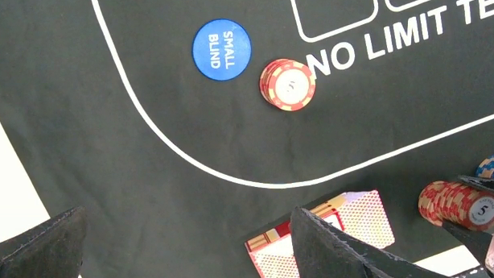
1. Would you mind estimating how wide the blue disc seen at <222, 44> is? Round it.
5 centimetres
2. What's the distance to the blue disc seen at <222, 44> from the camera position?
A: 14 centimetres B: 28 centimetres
B
